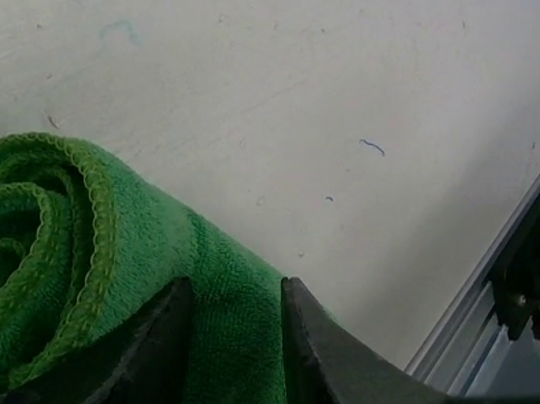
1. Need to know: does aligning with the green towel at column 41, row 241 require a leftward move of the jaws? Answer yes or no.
Yes.
